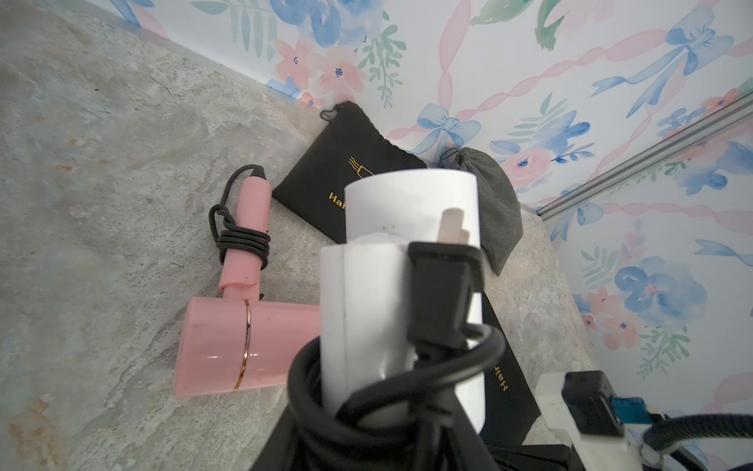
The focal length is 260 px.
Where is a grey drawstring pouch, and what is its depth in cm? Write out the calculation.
Pixel: (500, 219)
Endpoints: (471, 148), (510, 252)
Span in the image = sqrt((510 - 471)^2 + (252 - 148)^2) = 111 px
Real span ≈ 20.5 cm
Depth = focal length * real span / span in the image = 260 * 20.5 / 111 = 48.0 cm
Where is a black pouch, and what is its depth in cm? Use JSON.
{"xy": [349, 154], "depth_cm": 42.4}
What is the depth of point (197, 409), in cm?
21.6
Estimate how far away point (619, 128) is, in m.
0.58
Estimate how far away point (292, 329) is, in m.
0.22
